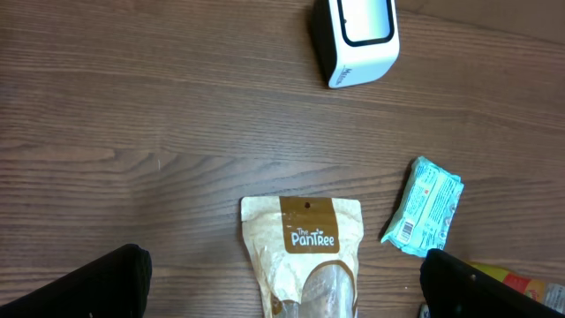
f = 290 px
Operator: How far apart sideways are the gripper tips and the teal packet located at 417,232, and in what direction? Give it in millimetres. Return JSON. Count right as positive.
Robot: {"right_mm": 168}
Operator: Determine the axial distance between the fingertips and the teal packet located at 417,232. Give it in millimetres. Return JSON.
Robot: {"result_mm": 211}
